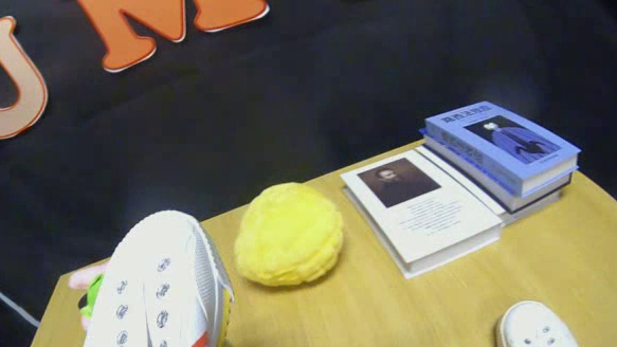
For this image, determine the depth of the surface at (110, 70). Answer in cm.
60.8 cm.
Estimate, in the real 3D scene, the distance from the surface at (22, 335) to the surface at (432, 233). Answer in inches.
Best guess: 44.6 in.
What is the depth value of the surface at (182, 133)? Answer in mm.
It's roughly 707 mm from the lens.
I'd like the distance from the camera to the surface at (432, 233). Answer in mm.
Looks like 460 mm.
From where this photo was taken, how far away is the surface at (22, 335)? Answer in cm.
That's 66.7 cm.
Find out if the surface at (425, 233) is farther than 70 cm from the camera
No
